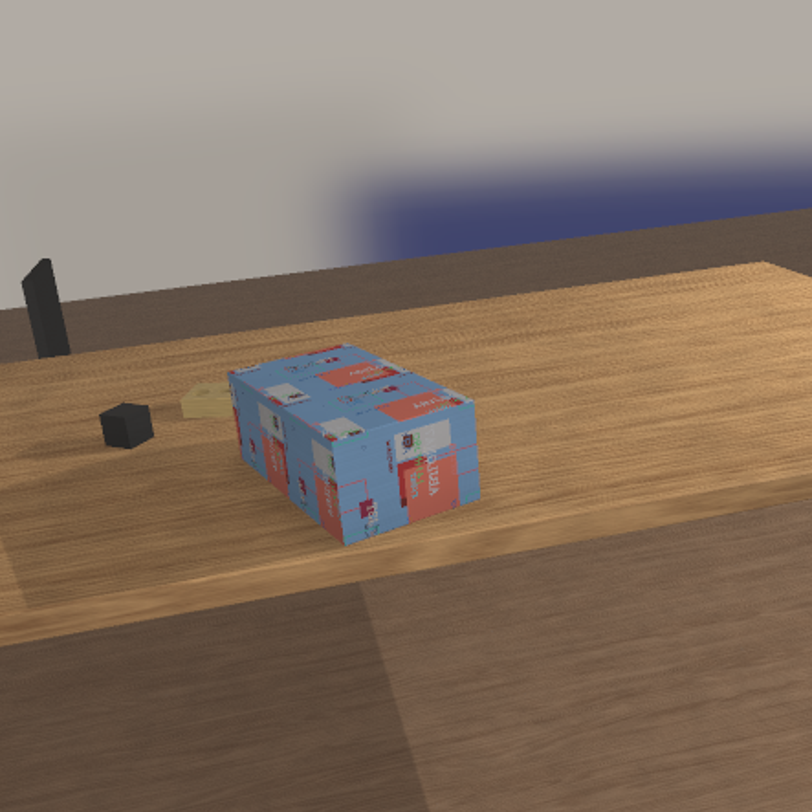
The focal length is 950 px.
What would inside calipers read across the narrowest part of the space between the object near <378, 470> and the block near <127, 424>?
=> 142 mm.
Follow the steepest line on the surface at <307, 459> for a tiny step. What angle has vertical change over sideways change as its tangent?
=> 90 degrees.
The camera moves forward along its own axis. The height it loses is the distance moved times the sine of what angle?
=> 20 degrees.
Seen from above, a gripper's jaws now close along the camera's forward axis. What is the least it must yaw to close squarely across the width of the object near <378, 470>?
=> 60 degrees.
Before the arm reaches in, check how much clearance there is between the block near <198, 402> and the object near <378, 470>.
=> 129 mm.
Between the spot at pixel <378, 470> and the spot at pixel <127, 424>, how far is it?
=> 386 mm.
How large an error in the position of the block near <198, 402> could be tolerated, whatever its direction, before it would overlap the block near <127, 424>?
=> 60 mm.
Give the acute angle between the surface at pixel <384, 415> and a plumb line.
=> 89 degrees.
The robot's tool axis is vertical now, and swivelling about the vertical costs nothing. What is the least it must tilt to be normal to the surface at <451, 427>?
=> 90 degrees.
